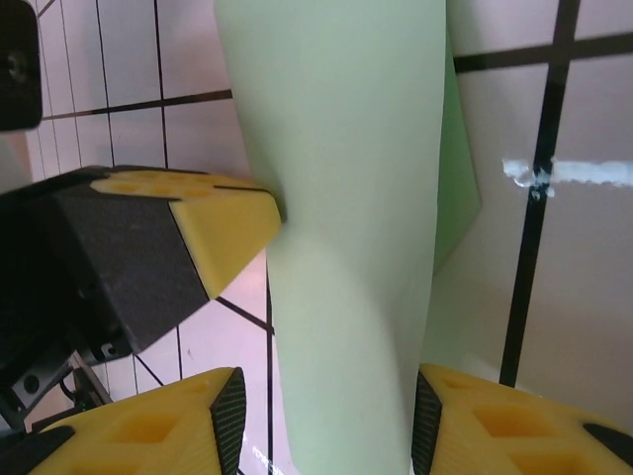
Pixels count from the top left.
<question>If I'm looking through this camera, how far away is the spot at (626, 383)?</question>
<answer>Approximately 3.1 inches</answer>
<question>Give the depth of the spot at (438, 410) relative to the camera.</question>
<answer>Approximately 2.9 inches</answer>
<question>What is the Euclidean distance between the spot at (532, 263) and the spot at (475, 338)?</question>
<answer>Approximately 1.0 inches</answer>
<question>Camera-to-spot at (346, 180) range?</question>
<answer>Approximately 4.9 inches</answer>
